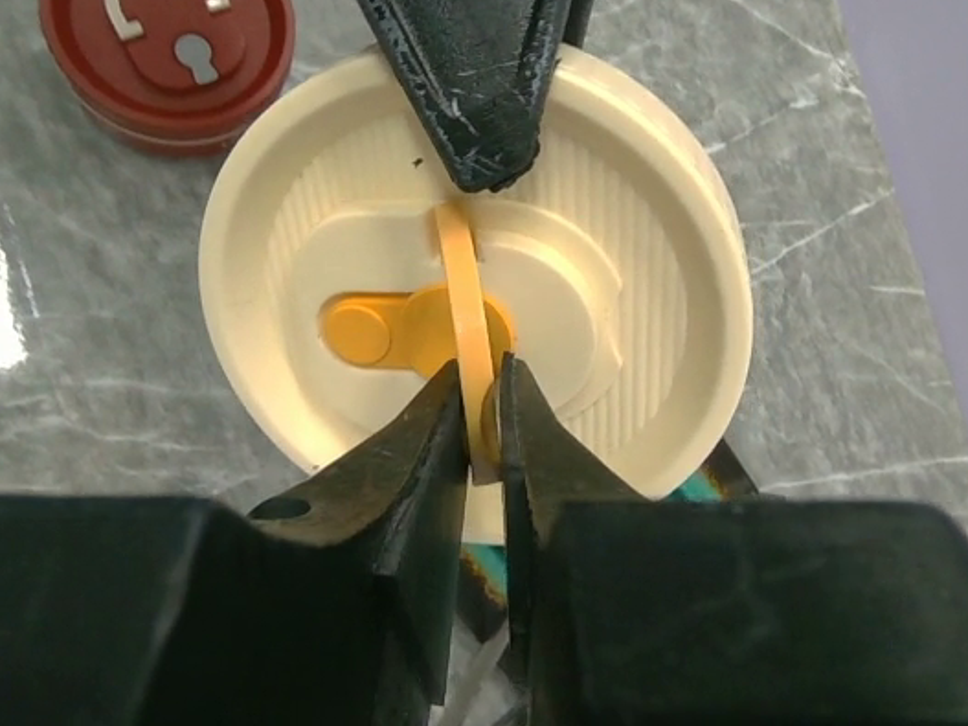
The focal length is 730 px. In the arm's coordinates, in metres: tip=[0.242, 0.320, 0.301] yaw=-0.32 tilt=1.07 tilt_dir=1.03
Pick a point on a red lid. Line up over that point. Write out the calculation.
Red lid: pixel (168, 21)
Going straight down, the gripper lands at: (483, 374)
Gap right in the picture ≈ -0.087 m
Gap up in the picture ≈ 0.177 m
Picture right, in the arm's axes = (cos(yaw), sin(yaw)) = (cos(-0.32), sin(-0.32)) = (0.949, -0.315)
Picture up, in the arm's axes = (-sin(yaw), cos(yaw)) = (0.315, 0.949)
Move = gap right × picture right + gap up × picture up = -0.087 × (0.949, -0.315) + 0.177 × (0.315, 0.949) = (-0.027, 0.195) m
Target = tip + move = (0.242, 0.320) + (-0.027, 0.195) = (0.215, 0.515) m
Distance to move = √((-0.027)² + 0.195²) = 0.197 m
Lined up already (within 0.02 m)? 0.197 ≥ 0.02, so no
